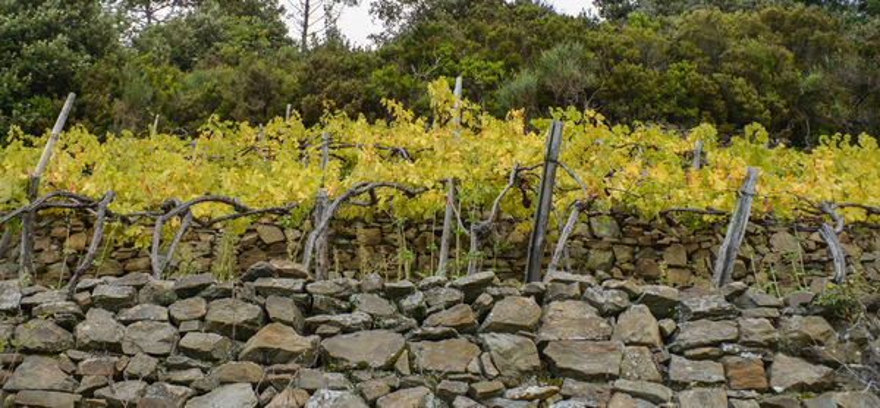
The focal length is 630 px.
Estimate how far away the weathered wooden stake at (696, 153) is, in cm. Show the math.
Edge pixels: (699, 140), (695, 170)
True span: about 29.7 cm
Apparent span = sqrt((699 - 695)^2 + (170 - 140)^2) = 30 px
Depth = focal length * true span / apparent span = 630 * 29.7 / 30 = 623.7 cm
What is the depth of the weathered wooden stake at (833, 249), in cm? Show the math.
Edge pixels: (824, 223), (843, 280)
True span: about 31.3 cm
Apparent span = sqrt((843 - 824)^2 + (280 - 223)^2) = 60 px
Depth = focal length * true span / apparent span = 630 * 31.3 / 60 = 328.6 cm
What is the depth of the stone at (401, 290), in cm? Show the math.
Edge pixels: (383, 291), (415, 287)
True span: about 15.2 cm
Apparent span = sqrt((415 - 383)^2 + (291 - 287)^2) = 32 px
Depth = focal length * true span / apparent span = 630 * 15.2 / 32 = 299.2 cm
